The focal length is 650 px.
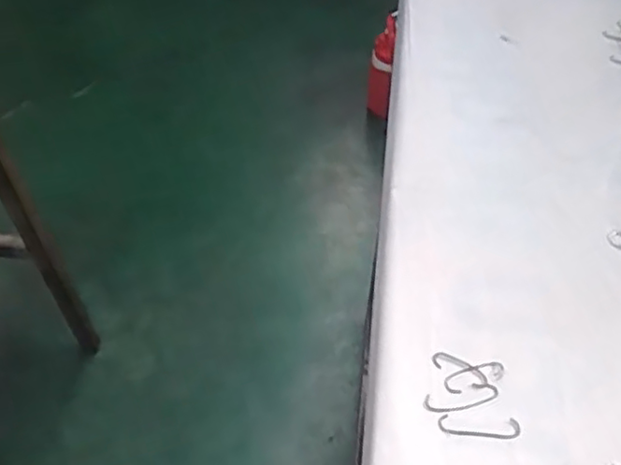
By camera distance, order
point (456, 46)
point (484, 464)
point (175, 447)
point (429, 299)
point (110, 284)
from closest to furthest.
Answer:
point (484, 464), point (429, 299), point (456, 46), point (175, 447), point (110, 284)

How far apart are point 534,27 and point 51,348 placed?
113.5cm

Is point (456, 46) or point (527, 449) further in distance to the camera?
point (456, 46)

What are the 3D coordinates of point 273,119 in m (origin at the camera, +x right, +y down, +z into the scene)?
(-0.105, -0.322, 1.871)

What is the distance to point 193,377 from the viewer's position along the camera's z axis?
4.421ft

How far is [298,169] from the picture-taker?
174.9cm

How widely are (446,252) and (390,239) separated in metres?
0.047

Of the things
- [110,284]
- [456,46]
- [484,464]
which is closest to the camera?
[484,464]

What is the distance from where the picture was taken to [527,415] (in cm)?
42.9

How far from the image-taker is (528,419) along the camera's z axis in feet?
1.403

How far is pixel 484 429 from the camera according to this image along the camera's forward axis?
42.5 centimetres

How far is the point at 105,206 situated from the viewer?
154.2cm

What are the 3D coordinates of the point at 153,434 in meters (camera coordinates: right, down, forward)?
(-0.309, 0.400, 1.273)

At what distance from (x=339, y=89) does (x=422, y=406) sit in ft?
5.265

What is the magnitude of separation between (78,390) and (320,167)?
84.0 centimetres

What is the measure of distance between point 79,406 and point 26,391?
0.122 meters

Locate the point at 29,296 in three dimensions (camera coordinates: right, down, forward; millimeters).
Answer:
(-613, 140, 1427)

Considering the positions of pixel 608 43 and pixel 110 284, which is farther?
pixel 110 284

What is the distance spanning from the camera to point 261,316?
56.51 inches

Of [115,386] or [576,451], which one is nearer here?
[576,451]

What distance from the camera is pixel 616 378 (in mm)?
447

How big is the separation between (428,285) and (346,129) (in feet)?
4.589

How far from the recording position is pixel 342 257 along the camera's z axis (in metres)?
1.535
